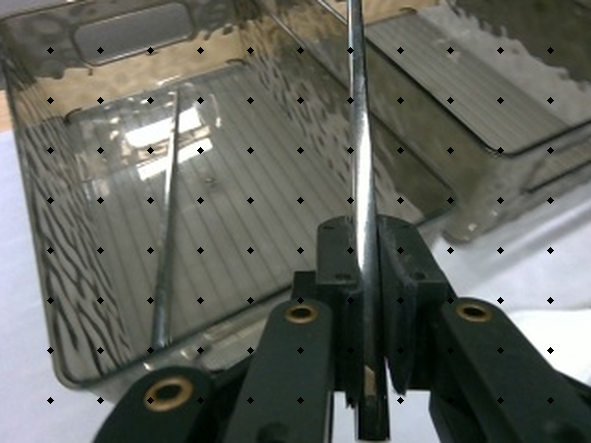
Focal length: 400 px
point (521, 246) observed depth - 228 millimetres.
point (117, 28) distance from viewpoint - 299 millimetres.
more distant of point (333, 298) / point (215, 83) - Point (215, 83).
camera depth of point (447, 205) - 155 millimetres.
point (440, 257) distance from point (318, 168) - 99 millimetres.
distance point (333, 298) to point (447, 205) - 97 millimetres.
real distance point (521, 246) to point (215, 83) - 262 millimetres.
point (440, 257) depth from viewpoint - 228 millimetres.
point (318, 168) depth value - 272 millimetres.
